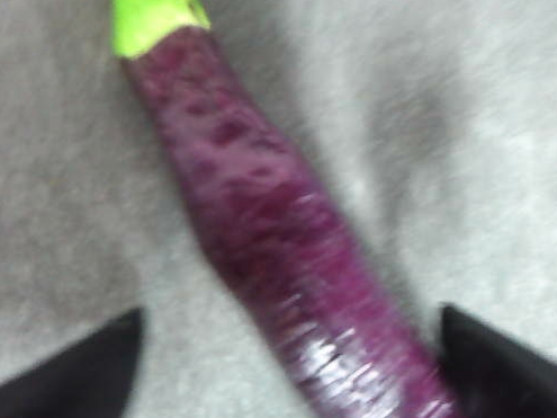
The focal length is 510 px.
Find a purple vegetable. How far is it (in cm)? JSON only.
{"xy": [275, 237], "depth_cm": 11.8}
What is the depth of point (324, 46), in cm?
14.9
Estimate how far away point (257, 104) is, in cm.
14.5
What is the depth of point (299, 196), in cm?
11.8
